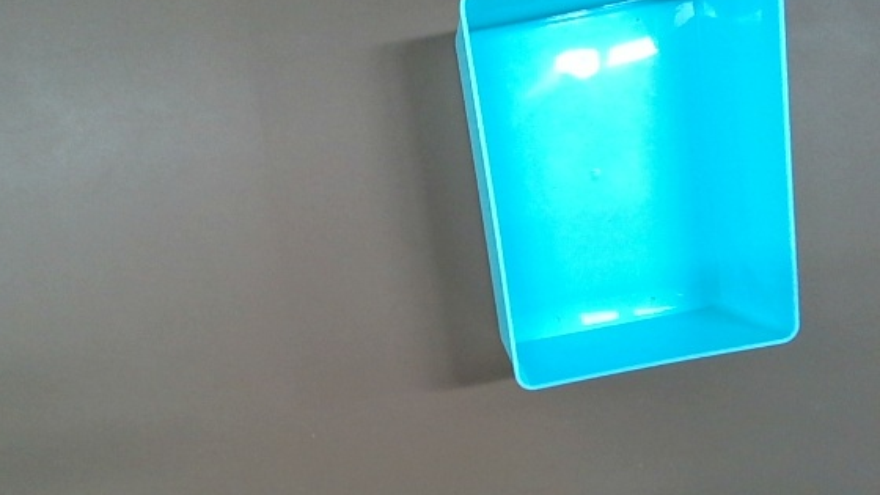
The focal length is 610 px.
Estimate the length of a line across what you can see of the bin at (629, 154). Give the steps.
Actual size ≈ 24.8 cm
Opposite edges: (480, 185), (790, 137)
Size in the image = √((790 - 480)² + (185 - 137)²) = 314 px
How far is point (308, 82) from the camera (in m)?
0.560
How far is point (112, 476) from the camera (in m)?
0.632
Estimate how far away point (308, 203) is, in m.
0.581
